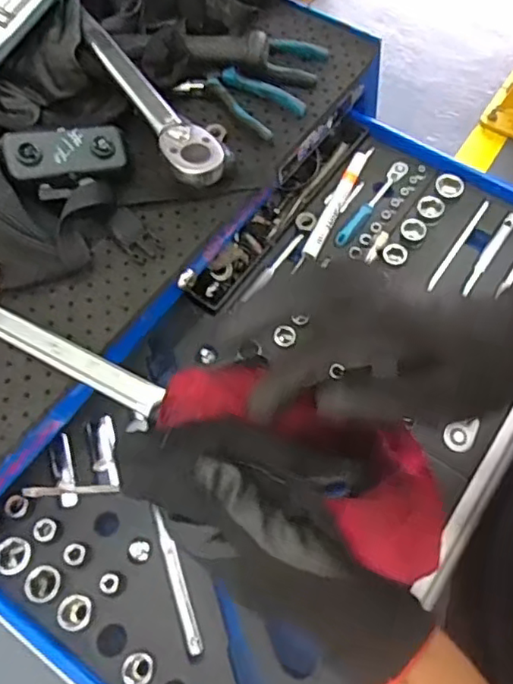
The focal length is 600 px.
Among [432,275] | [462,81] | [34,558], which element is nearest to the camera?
[34,558]

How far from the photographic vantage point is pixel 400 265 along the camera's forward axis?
0.60 metres

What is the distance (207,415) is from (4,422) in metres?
0.23

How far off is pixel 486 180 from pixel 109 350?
421 millimetres

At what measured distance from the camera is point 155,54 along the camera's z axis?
0.60m

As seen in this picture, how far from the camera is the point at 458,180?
2.034 ft

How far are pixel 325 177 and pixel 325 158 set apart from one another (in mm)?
27

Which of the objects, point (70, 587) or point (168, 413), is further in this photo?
point (70, 587)

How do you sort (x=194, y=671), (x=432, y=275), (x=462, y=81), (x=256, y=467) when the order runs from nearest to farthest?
(x=256, y=467), (x=194, y=671), (x=432, y=275), (x=462, y=81)

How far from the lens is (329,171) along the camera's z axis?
653 millimetres

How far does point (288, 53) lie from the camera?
0.62 meters

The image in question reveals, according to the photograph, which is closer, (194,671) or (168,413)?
(168,413)

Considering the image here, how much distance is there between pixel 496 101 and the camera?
1.72m

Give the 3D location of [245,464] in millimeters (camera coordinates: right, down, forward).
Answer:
(-4, 65, 336)

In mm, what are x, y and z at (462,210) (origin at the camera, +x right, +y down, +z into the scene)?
(221, -141, 612)

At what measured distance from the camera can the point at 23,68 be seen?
0.63 meters

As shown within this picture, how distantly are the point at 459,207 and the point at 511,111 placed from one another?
1363 millimetres

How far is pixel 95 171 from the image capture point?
21.86 inches

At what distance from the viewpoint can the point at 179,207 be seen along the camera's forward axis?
565mm

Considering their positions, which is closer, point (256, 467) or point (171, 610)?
point (256, 467)

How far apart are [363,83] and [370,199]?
12.7 centimetres

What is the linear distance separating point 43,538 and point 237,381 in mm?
284

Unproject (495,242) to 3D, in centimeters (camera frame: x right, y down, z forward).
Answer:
(25.2, -10.6, 60.0)
